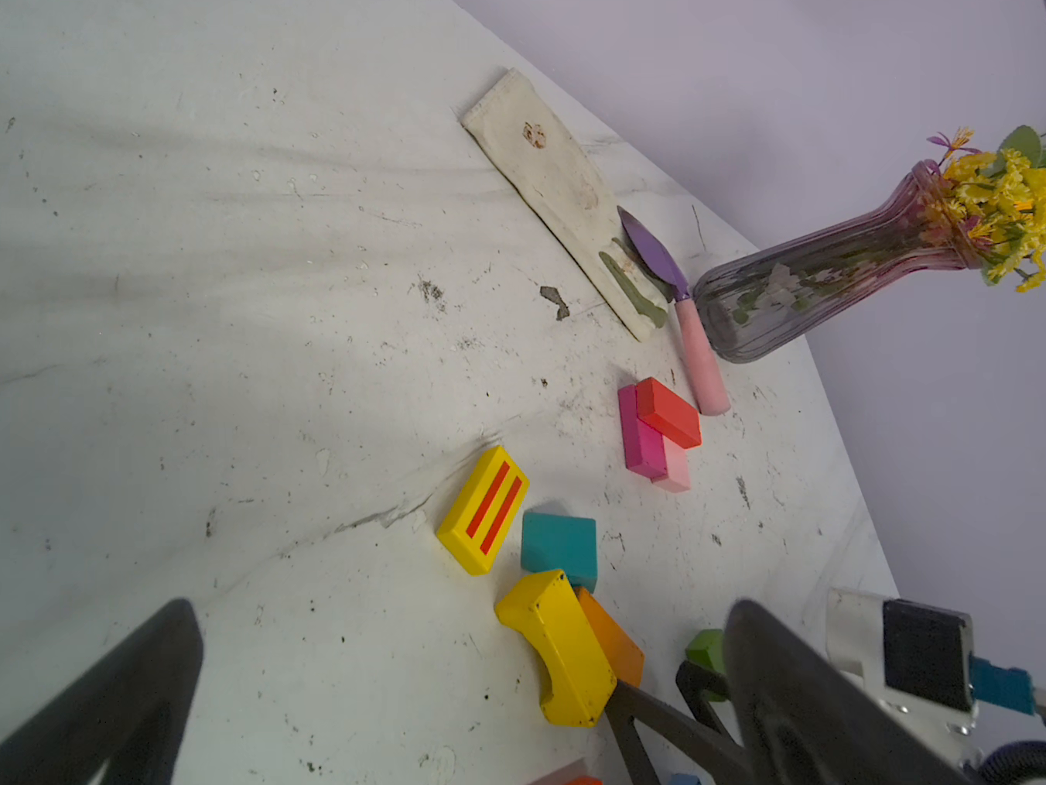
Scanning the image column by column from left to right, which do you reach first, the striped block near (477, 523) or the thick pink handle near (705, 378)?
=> the striped block
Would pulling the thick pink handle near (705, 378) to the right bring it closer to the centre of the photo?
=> no
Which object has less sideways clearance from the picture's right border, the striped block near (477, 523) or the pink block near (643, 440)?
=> the pink block
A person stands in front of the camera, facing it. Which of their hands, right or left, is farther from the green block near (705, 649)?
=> right
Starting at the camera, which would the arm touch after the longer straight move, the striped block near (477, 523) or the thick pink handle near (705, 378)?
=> the thick pink handle
